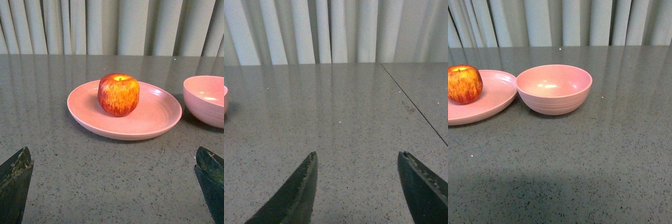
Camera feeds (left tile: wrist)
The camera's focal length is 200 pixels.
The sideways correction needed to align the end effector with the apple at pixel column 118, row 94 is 3.3cm to the right.
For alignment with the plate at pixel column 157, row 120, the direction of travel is right.
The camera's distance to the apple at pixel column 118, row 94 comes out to 30.6cm.
